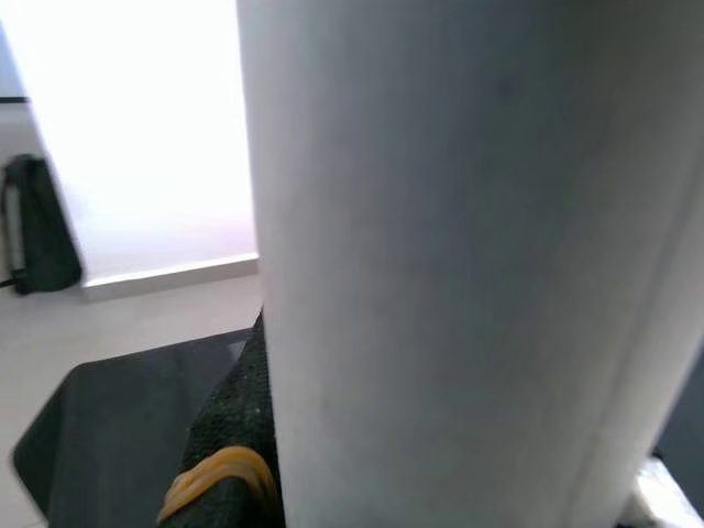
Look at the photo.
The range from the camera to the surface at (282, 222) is 5.6 centimeters.
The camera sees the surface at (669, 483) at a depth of 6.7 centimeters.
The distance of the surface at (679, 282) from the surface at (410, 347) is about 3.2 centimeters.
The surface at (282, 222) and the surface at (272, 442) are 3.4 centimeters apart.
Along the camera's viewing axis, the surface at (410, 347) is 5.2 centimeters out.
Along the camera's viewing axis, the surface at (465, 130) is 4.3 centimeters out.
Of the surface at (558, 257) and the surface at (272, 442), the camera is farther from the surface at (272, 442).
